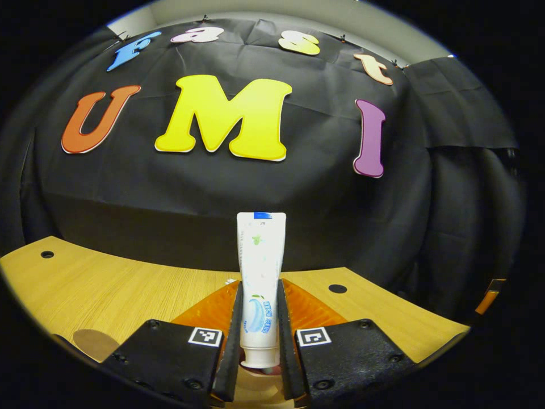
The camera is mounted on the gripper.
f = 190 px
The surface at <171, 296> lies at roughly 29 centimetres from the camera.
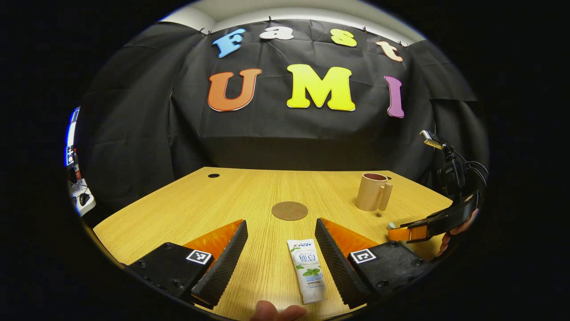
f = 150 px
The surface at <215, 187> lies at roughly 43 centimetres from the camera.
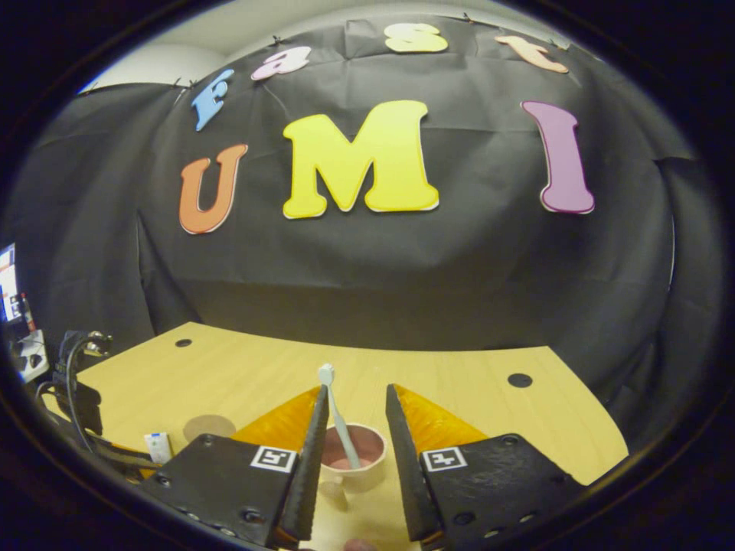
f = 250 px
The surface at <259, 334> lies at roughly 61 centimetres from the camera.
